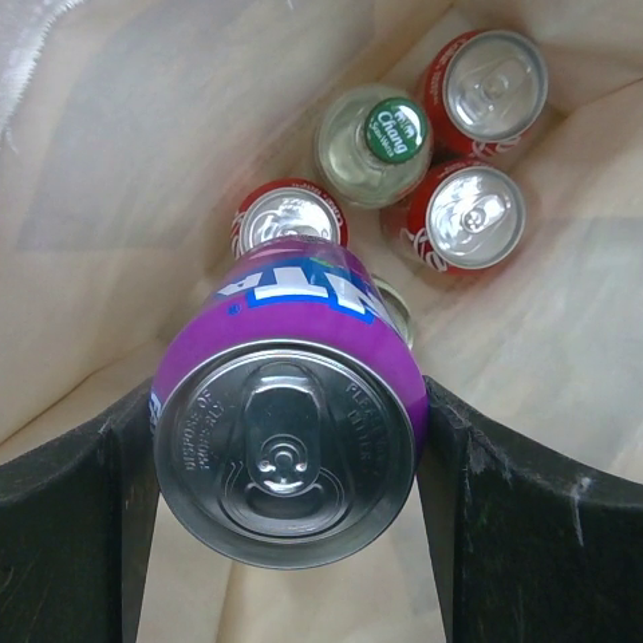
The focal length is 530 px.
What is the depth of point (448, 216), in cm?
28.5
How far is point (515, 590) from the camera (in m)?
0.075
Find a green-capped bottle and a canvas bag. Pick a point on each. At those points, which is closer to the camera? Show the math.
Green-capped bottle: pixel (373, 142), depth ≈ 22.3 cm
Canvas bag: pixel (98, 174), depth ≈ 17.9 cm
Compare the depths: 17.9 < 22.3
Closer: canvas bag
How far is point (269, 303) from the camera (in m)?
0.109
